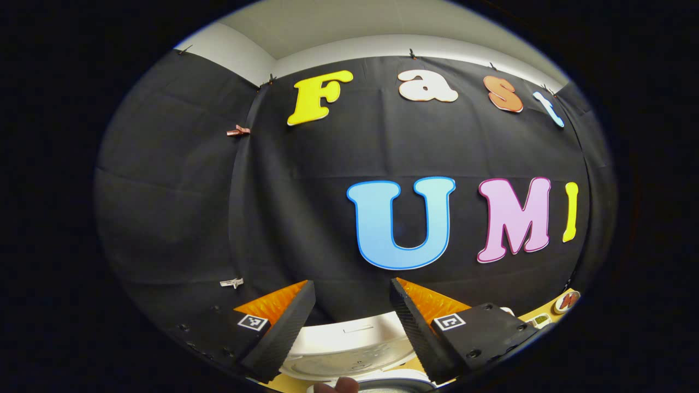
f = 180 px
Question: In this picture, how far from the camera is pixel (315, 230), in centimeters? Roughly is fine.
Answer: approx. 55 cm

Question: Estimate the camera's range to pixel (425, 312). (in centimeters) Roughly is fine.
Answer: approx. 8 cm

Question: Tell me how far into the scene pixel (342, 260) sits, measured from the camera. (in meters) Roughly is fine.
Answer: approx. 0.52 m

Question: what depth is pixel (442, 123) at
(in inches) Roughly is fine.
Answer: approx. 19 in

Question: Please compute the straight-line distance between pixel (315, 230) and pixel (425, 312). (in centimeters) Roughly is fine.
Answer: approx. 50 cm

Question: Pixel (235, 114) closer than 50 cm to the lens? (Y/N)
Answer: N

